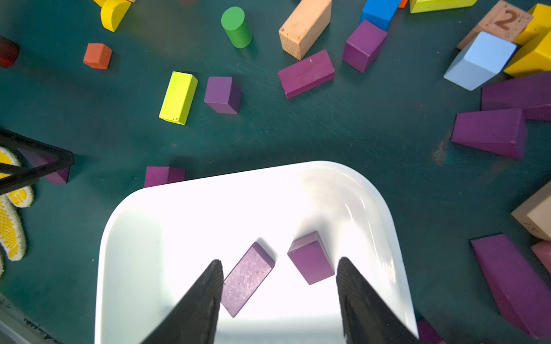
| remaining end effector advance to the purple oblong brick at (307,253) | 0.06m |
| lateral correction for the purple oblong brick at (307,253) | right |
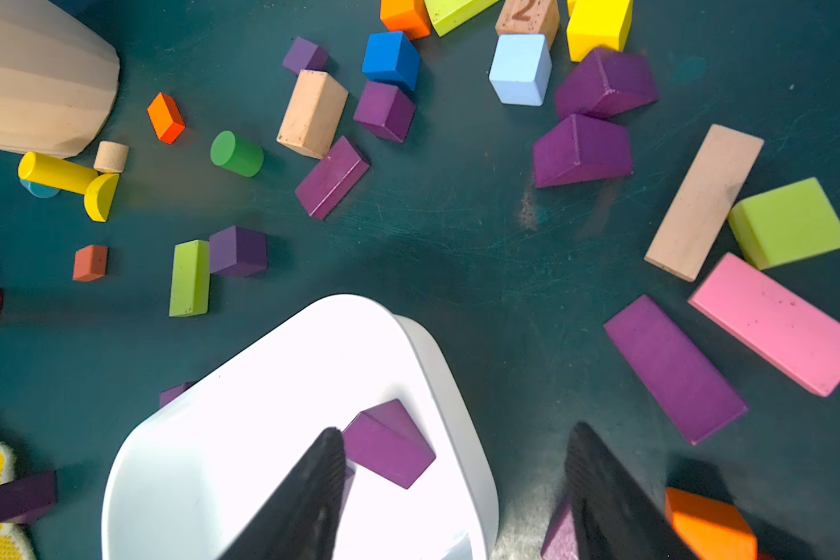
| remaining end effector advance to the purple brick at (691,390) | 0.07m |
| lateral correction for the purple brick at (691,390) | right |
